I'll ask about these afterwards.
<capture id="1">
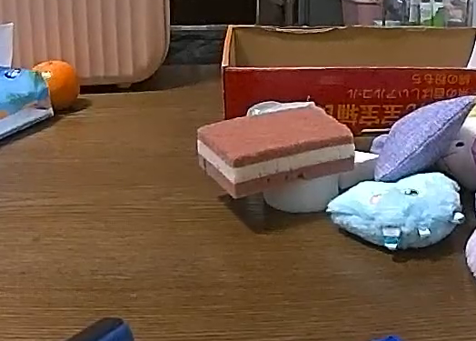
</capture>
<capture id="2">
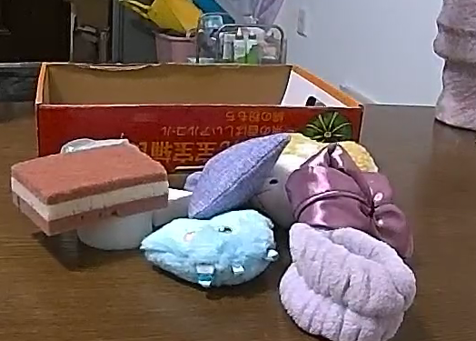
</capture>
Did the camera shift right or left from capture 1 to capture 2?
Right

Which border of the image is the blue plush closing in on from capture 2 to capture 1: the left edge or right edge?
Right edge

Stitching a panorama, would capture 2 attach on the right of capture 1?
Yes

